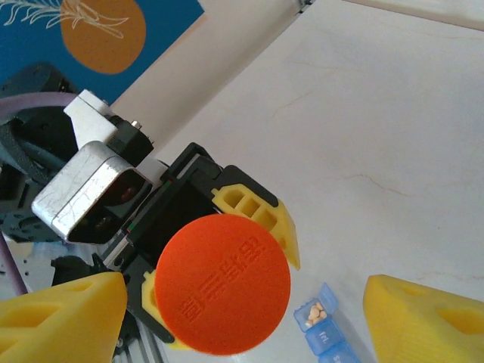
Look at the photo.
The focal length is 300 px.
Query: the depth at the orange cap in inches? No need to be exact. Answer in JSON.
Result: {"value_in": 4}
